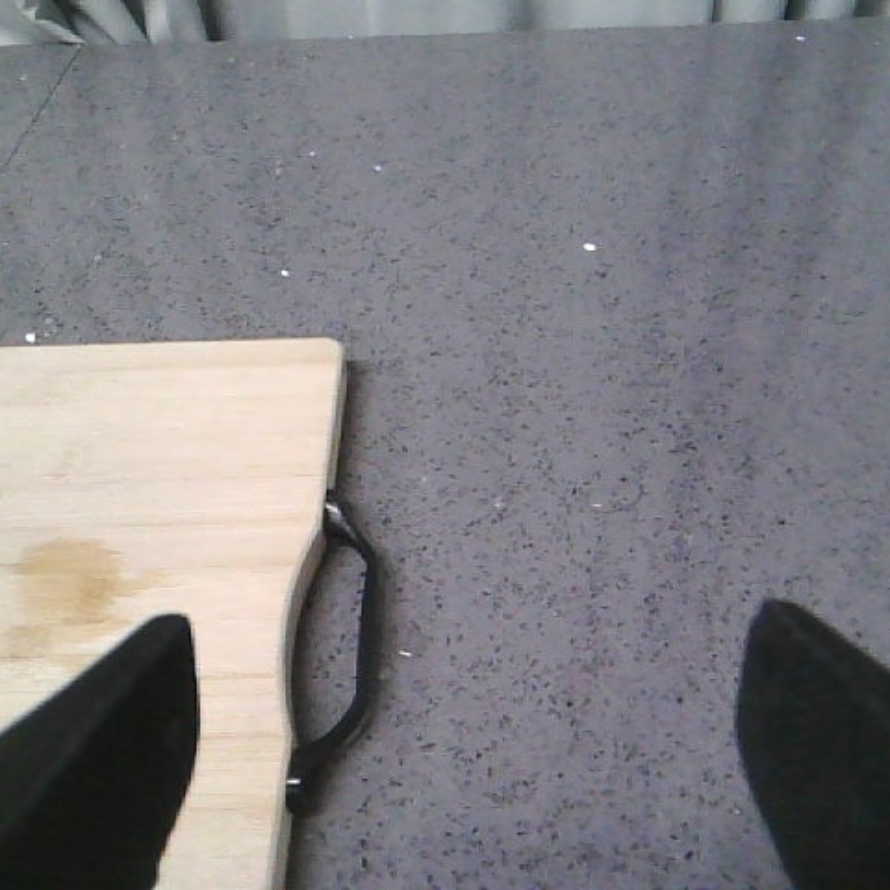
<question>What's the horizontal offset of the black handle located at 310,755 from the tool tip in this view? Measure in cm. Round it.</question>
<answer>5 cm left.</answer>
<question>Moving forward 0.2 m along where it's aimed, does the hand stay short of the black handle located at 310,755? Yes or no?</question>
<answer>no</answer>
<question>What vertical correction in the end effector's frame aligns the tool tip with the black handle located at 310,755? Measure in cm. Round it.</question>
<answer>12 cm down.</answer>
